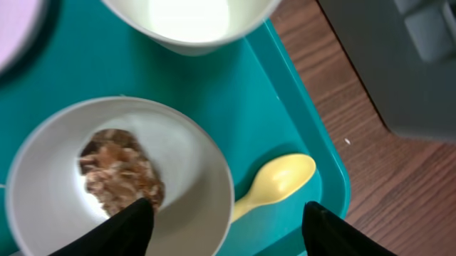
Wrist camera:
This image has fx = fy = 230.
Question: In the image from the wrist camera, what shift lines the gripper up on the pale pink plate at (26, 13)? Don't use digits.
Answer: thirteen centimetres to the left, seven centimetres up

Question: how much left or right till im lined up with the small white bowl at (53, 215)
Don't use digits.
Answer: ten centimetres to the left

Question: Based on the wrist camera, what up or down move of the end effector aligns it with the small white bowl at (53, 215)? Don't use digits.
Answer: three centimetres down

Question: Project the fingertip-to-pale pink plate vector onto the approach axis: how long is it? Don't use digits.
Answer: nine centimetres

